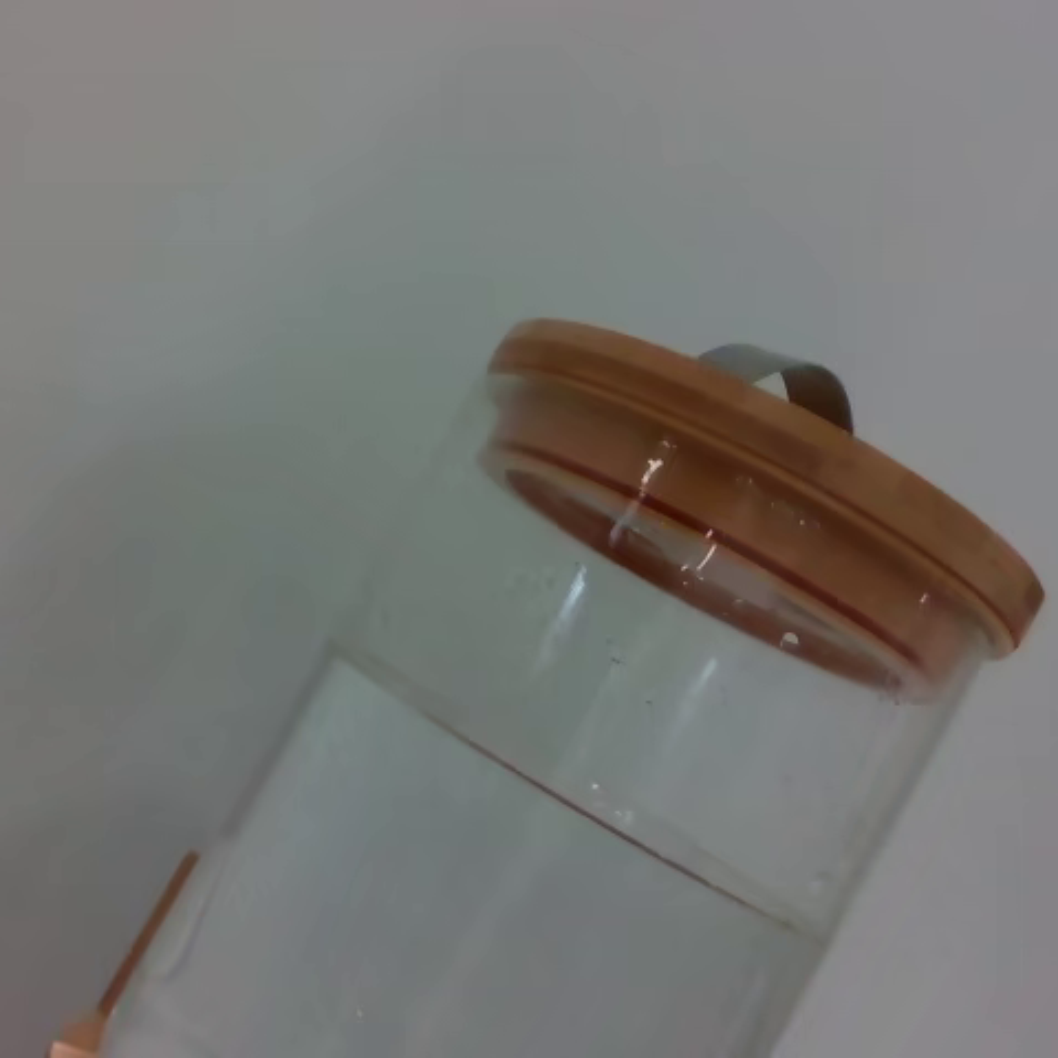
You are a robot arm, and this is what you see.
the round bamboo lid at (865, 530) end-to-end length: 13.8 cm
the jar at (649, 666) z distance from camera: 29.1 cm
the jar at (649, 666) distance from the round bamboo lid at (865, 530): 5.3 cm
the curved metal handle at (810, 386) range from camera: 33.3 cm
